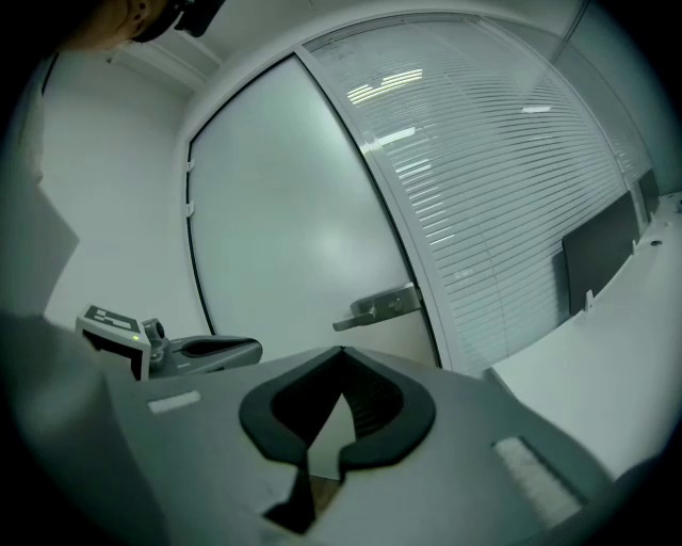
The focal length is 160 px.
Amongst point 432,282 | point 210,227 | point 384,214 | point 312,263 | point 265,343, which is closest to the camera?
point 432,282

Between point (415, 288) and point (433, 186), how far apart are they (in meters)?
0.255

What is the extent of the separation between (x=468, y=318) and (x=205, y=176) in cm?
120.6

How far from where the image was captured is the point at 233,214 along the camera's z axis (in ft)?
1.753

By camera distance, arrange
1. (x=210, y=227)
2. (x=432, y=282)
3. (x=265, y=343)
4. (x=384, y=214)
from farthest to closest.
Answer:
1. (x=210, y=227)
2. (x=265, y=343)
3. (x=384, y=214)
4. (x=432, y=282)

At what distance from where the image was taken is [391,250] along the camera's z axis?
15.30 inches

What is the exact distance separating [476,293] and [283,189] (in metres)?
0.617

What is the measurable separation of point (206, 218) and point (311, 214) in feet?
1.867

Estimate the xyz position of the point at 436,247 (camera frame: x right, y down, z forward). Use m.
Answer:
(0.219, -0.050, 0.344)

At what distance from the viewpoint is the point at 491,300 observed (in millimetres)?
307

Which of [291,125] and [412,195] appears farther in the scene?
[291,125]

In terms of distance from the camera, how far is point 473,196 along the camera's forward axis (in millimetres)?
311

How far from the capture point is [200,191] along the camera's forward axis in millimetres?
614

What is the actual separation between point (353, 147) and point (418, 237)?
0.318 meters

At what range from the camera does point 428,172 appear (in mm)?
339

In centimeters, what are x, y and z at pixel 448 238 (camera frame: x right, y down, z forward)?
(24.8, -7.3, 33.6)

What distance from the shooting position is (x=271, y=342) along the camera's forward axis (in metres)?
0.505

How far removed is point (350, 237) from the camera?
16.33 inches

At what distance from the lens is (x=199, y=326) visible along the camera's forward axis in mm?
603

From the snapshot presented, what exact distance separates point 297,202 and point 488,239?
0.524 m

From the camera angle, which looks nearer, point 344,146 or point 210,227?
point 344,146

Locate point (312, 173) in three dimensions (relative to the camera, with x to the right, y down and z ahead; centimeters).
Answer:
(-8.9, -28.7, 43.6)

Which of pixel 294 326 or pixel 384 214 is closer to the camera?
pixel 384 214
